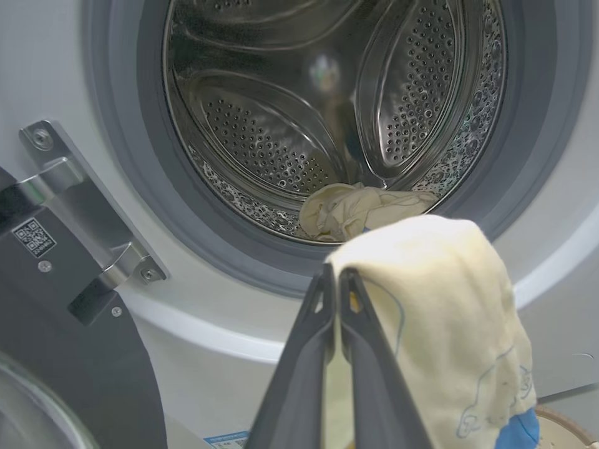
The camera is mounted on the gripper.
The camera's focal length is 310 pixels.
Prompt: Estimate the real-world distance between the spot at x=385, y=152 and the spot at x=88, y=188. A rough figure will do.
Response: about 47 centimeters

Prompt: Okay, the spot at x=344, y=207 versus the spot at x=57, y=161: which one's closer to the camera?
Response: the spot at x=57, y=161

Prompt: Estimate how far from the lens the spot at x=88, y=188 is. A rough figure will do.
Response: about 22 centimeters

